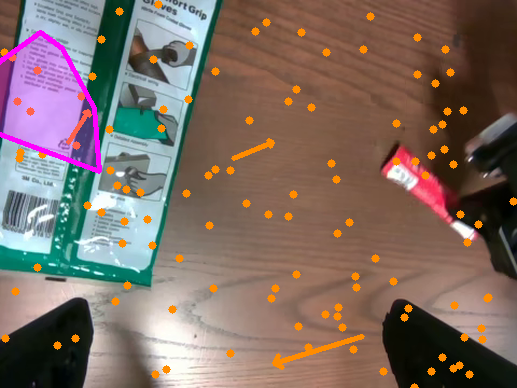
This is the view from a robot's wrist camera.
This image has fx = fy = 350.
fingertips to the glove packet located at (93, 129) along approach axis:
7 inches
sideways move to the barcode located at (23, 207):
6 inches left
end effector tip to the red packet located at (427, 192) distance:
14 inches
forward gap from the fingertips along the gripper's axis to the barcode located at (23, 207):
6 inches
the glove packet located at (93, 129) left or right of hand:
Left
